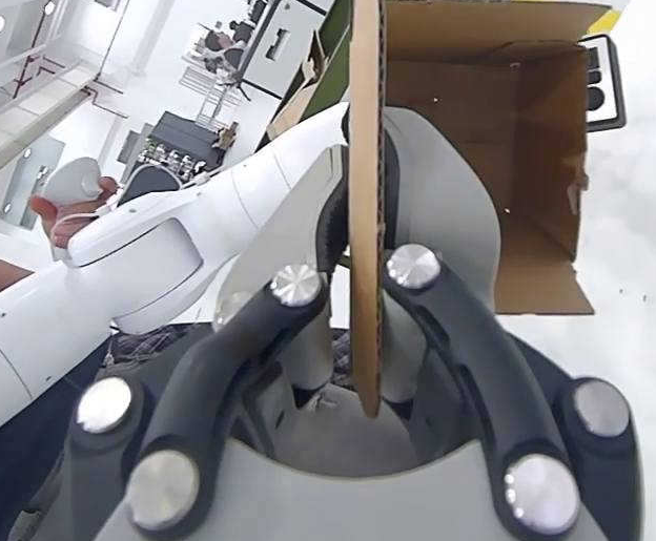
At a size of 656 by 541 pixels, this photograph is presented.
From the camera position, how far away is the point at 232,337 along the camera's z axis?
3.34 inches

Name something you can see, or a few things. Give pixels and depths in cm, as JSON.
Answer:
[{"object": "carton", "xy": [495, 116], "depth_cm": 23.4}]

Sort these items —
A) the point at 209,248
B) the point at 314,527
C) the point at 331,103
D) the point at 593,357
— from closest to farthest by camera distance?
the point at 314,527, the point at 593,357, the point at 209,248, the point at 331,103

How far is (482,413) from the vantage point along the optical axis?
0.234ft

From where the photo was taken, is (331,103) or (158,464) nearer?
(158,464)

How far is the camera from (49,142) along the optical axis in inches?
249.68

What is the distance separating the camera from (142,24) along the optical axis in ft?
20.250

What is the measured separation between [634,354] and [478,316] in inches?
14.96

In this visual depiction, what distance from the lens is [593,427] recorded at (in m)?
0.071

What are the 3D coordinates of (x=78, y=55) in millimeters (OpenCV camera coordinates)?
(-3345, -2757, 6337)

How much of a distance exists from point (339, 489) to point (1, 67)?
7.416 m

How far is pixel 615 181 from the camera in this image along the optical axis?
0.442 meters

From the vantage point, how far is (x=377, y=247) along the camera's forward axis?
0.106 m

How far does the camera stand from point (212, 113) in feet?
19.681

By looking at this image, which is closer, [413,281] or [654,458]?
[413,281]

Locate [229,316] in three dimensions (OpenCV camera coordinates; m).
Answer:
(-0.017, 0.008, 0.091)

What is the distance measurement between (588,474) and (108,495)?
61 millimetres

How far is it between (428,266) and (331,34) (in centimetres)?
115.1
